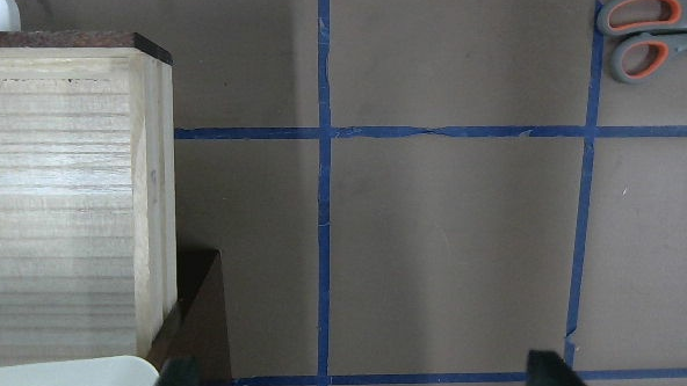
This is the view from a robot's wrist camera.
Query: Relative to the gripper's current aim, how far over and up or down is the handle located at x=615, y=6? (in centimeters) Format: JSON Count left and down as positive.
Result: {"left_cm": -24.0, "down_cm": -17.1}
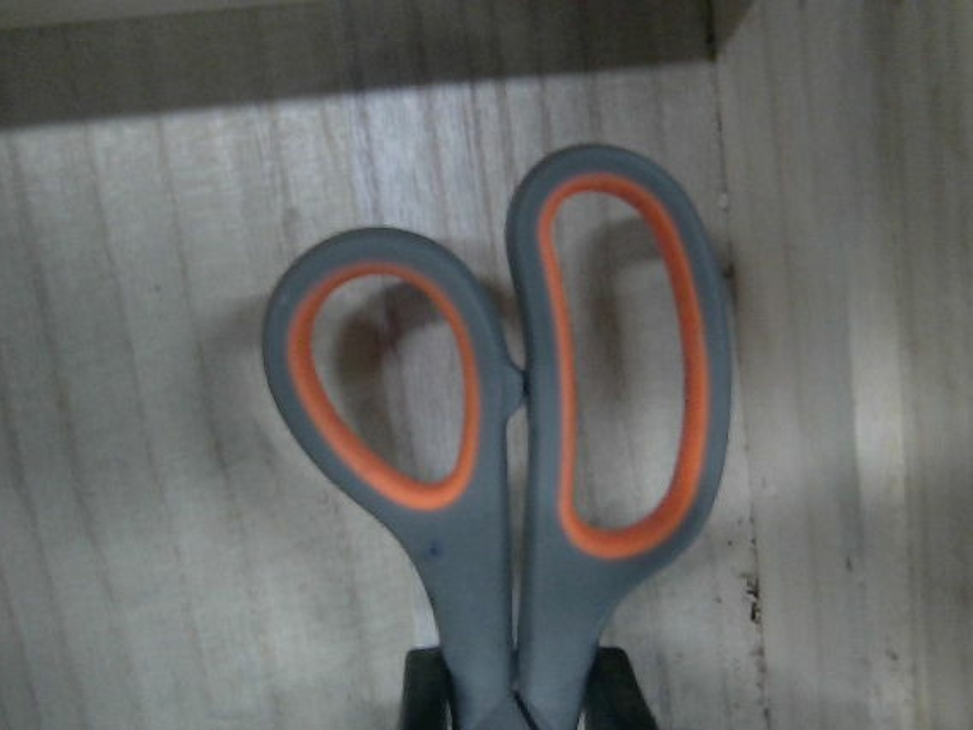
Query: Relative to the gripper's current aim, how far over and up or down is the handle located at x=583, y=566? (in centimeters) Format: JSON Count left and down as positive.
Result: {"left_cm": -0.9, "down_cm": -3.6}
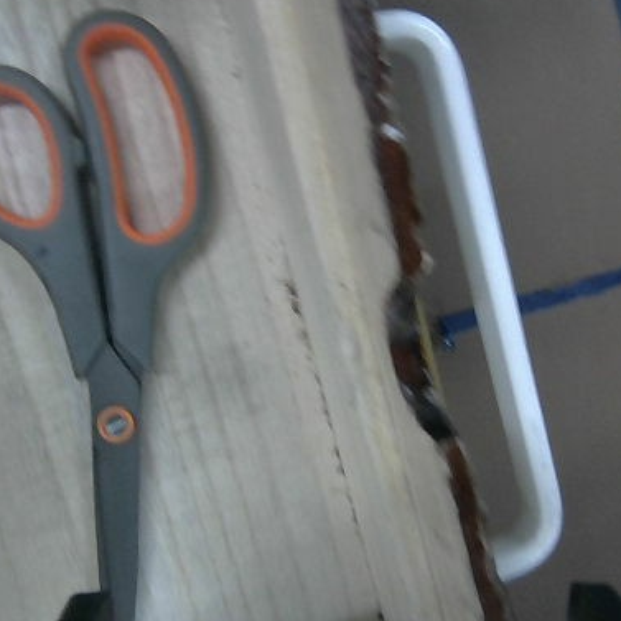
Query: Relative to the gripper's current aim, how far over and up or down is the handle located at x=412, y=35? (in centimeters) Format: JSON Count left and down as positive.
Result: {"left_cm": -2.4, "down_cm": -13.3}
